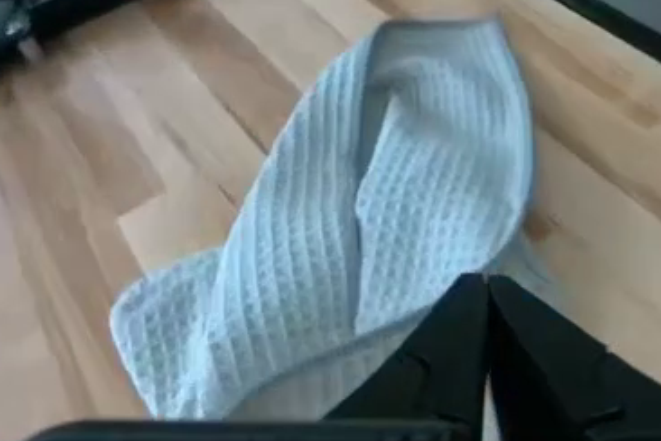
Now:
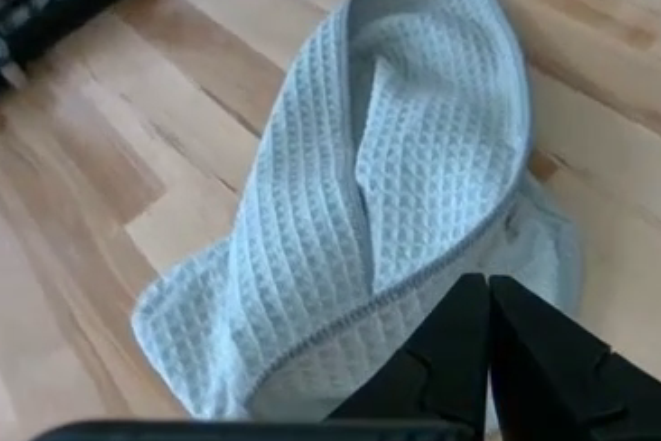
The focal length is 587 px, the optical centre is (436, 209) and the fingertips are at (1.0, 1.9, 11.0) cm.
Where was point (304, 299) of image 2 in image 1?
[286, 321]
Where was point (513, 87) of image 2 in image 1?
[519, 145]
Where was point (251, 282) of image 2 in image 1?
[237, 296]
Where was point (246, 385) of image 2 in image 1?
[218, 403]
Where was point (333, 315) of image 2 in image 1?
[313, 343]
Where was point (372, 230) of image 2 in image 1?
[363, 264]
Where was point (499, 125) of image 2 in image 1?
[501, 180]
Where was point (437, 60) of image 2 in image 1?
[450, 107]
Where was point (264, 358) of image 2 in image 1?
[239, 378]
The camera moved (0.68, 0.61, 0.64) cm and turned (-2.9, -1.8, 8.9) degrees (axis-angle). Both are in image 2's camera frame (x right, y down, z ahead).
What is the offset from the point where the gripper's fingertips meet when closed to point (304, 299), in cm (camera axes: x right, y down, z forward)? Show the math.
Same point in image 1: (286, 321)
Lens distortion: small
With the camera's turn undone = (286, 321) rotated by (2.9, 1.8, -8.9) degrees = (323, 310)
Parallax in x = 323 - 304 = 19 px
Pixels from centre = 323 - 436 = -113 px
Depth = (focal length * move right - pixels from centre * move ahead) / parallax = (587 * 0.68 - (-113) * 0.64) / 19 = (399.16 - (-72.32)) / 19 = 471.48 / 19 = 24.8 cm
Right of the camera = (x - centre x) * depth / focal length = (304 - 436) * 24.8 / 587 = -5.6 cm
Down from the camera = (y - centre y) * depth / focal length = (299 - 209) * 24.8 / 587 = 3.8 cm
From the fingertips = (right, down, depth) - fingertips = (-5.6, 3.8, 24.8) - (1.0, 1.9, 11.0) = (-6.6, 1.9, 13.8) cm
Would the fingertips close on that exact spot? no
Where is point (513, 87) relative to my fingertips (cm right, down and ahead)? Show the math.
Same point in image 1: (519, 145)
Lens distortion: small
With the camera's turn undone = (519, 145) rotated by (2.9, 1.8, -8.9) degrees = (525, 101)
Parallax in y = 101 - 87 = 14 px
Pixels from centre = 101 - 209 = -108 px
Depth = (focal length * move down - pixels from centre * move ahead) / parallax = (587 * 0.61 - (-108) * 0.64) / 14 = (358.07 - (-69.12)) / 14 = 427.19 / 14 = 30.5 cm
Right of the camera = (x - centre x) * depth / focal length = (513 - 436) * 30.5 / 587 = 4.0 cm
Down from the camera = (y - centre y) * depth / focal length = (87 - 209) * 30.5 / 587 = -6.3 cm
From the fingertips = (right, down, depth) - fingertips = (4.0, -6.3, 30.5) - (1.0, 1.9, 11.0) = (3.0, -8.2, 19.5) cm
Would the fingertips close on that exact spot? no
